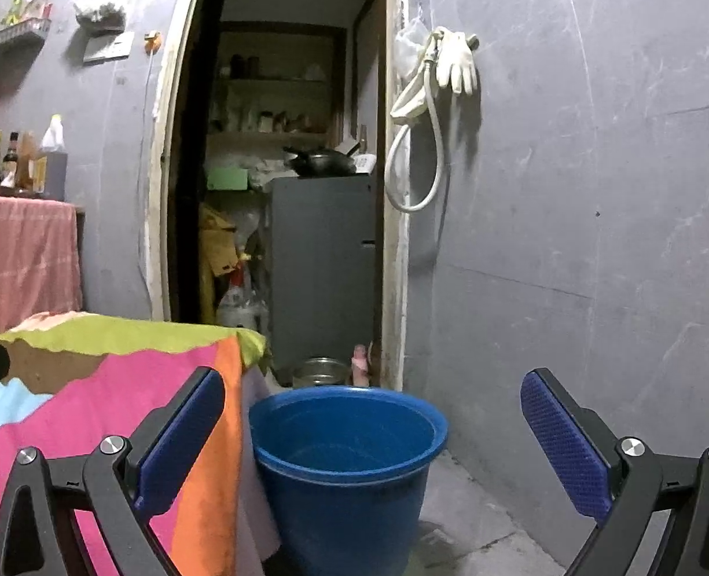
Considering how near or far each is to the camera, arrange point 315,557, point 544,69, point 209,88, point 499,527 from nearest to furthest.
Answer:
point 315,557 → point 544,69 → point 499,527 → point 209,88

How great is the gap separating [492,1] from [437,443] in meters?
0.985

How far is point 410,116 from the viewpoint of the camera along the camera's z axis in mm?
882

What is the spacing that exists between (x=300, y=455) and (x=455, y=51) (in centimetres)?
96.1

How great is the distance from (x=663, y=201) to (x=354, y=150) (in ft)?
4.502

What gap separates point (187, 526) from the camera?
175 millimetres

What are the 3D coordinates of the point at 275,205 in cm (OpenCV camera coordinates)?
(-30.0, -30.8, 129.1)

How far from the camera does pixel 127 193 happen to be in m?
0.826

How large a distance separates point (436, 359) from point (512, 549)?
0.640 m

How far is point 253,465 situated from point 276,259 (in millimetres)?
1049

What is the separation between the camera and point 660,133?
0.335 metres

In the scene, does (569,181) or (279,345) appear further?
(279,345)

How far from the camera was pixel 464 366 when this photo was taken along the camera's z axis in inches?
36.64

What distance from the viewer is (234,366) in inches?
14.82

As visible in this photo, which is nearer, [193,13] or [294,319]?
[193,13]

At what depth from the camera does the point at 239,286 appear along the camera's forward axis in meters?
1.852

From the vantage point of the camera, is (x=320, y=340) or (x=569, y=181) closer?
(x=569, y=181)

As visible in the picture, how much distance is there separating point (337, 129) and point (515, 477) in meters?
2.118

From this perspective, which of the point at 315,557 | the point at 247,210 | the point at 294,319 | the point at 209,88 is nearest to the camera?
the point at 315,557

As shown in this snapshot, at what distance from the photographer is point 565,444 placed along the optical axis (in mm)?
80

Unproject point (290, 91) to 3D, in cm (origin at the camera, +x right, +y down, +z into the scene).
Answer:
(-43.9, -129.1, 207.7)

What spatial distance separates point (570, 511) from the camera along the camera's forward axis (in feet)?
1.678

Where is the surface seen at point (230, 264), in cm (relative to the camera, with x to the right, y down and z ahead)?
(-67.8, -12.0, 185.4)
